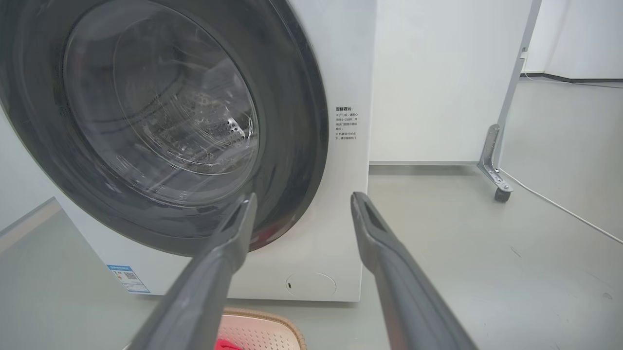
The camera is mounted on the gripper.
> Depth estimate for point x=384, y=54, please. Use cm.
~82.1 cm.
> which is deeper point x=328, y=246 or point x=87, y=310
Point x=87, y=310.
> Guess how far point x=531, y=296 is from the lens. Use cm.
~57.9 cm.
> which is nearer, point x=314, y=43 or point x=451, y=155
Point x=314, y=43.
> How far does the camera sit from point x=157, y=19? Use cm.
~29.5 cm.
